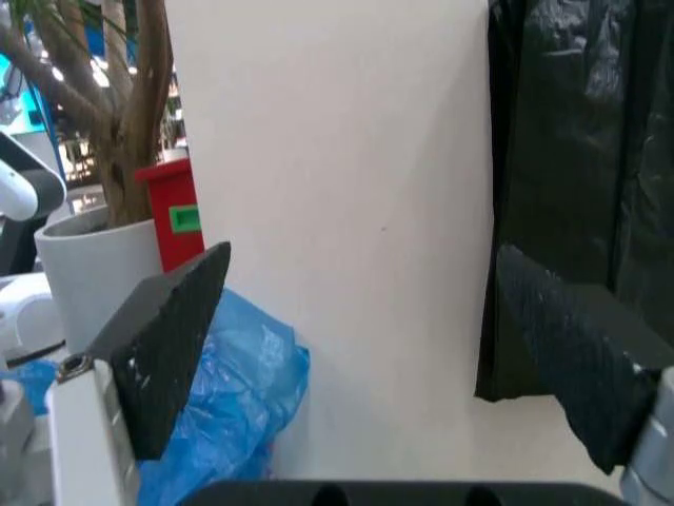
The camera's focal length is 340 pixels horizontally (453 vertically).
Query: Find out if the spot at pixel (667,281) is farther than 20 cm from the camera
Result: yes
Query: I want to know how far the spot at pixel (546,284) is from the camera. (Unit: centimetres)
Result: Estimated at 9.9 cm.
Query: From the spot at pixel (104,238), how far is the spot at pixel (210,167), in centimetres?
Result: 38.2 cm or so.
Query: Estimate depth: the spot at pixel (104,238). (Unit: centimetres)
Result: Close to 71.4 cm.
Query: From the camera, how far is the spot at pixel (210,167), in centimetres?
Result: Around 49.1 cm.
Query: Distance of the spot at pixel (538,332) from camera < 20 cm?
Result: yes
